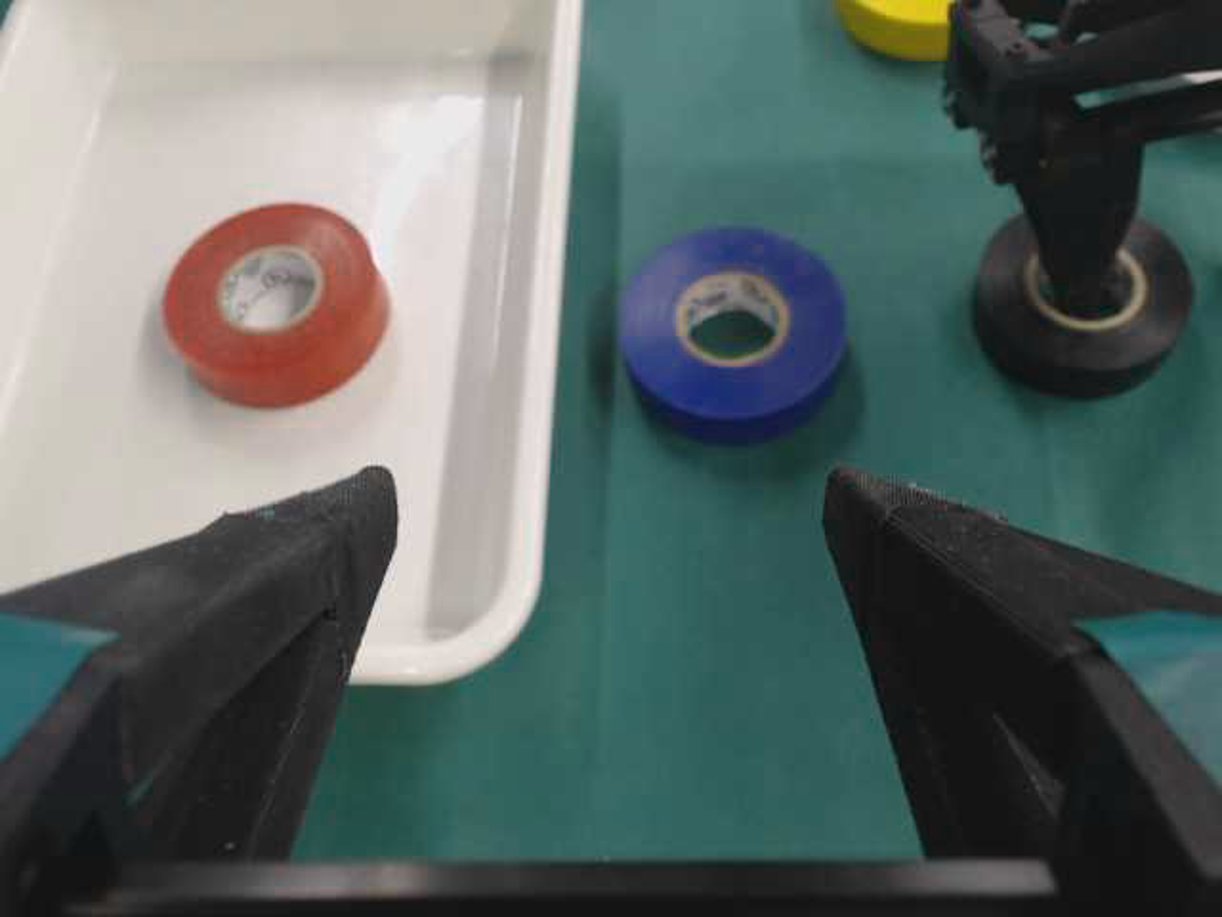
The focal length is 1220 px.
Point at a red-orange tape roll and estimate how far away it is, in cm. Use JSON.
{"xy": [277, 304], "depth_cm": 43.1}
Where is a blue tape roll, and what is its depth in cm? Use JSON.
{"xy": [749, 400], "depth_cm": 38.3}
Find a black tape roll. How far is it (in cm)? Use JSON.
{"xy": [1079, 358], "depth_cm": 37.8}
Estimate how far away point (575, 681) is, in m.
0.36
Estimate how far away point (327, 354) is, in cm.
40.4
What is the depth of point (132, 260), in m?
0.46
